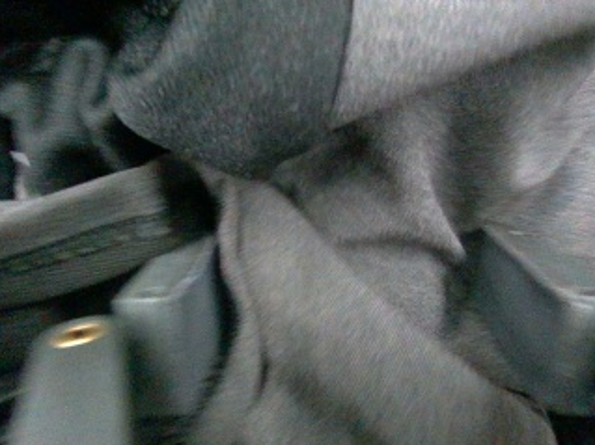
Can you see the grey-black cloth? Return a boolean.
true

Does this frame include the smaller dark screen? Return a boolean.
false

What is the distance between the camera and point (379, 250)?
95 millimetres.

